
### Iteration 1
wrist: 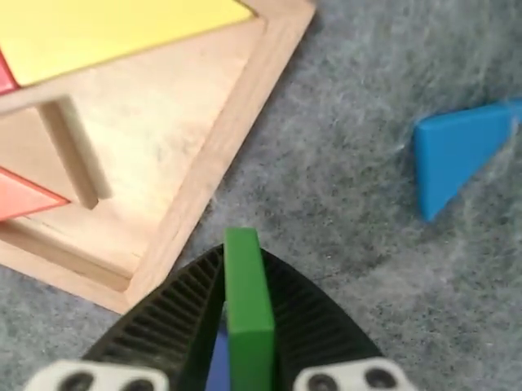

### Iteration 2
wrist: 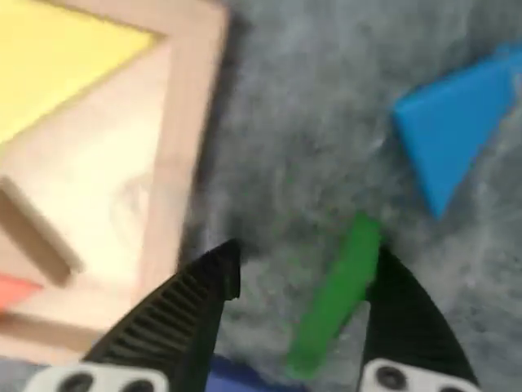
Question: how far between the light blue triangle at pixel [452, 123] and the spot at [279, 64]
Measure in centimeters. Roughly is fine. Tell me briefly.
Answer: Around 5cm, point to point.

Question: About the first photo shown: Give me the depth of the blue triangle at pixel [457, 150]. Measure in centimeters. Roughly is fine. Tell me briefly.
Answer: Roughly 12cm from the viewpoint.

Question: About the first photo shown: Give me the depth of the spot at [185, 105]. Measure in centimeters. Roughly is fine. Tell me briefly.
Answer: I'd say 12cm.

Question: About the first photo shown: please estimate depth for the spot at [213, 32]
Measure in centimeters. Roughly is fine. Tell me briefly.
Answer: 11cm from the camera.

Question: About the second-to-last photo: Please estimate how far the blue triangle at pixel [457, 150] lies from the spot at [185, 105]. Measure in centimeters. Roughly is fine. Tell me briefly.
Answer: About 9cm, straight-line.

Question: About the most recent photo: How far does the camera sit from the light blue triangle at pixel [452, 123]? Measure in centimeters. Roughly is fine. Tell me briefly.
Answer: 9cm.

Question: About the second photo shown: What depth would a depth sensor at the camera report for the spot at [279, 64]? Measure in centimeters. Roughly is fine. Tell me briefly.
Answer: It's about 10cm away.

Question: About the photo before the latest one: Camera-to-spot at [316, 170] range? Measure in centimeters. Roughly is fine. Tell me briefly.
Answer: 13cm from the camera.

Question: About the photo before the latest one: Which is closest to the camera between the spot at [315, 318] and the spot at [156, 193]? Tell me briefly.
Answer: the spot at [315, 318]

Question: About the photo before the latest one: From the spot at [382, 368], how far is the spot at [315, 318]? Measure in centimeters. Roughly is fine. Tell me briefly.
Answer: Roughly 2cm.

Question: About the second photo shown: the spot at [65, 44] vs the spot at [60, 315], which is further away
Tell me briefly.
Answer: Probably the spot at [60, 315].

